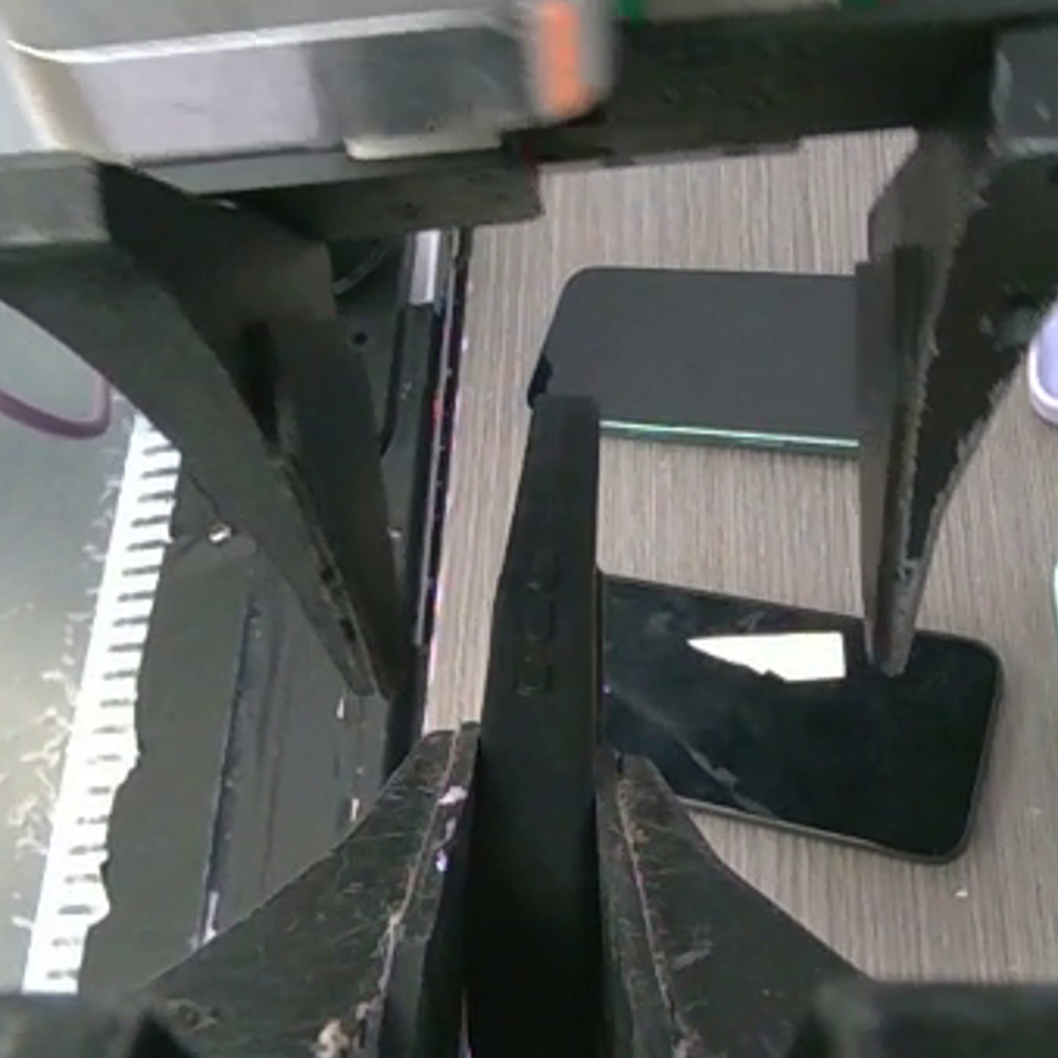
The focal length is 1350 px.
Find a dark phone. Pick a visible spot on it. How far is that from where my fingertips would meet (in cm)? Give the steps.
Where the fingertips would meet: pixel (535, 772), depth ≈ 14.9 cm
Dark phone: pixel (825, 747), depth ≈ 41.1 cm
Forward = object depth - fingertip depth = 41.1 - 14.9 = 26.2 cm
Right of the fingertips ≈ 8.3 cm
Down from the fingertips ≈ 2.2 cm
Total distance = √(forward² + right² + down²) = √(26.2² + 8.3² + 2.2²) = 27.6 cm
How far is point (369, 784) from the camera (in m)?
0.457
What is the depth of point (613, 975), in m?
0.094
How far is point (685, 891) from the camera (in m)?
0.099
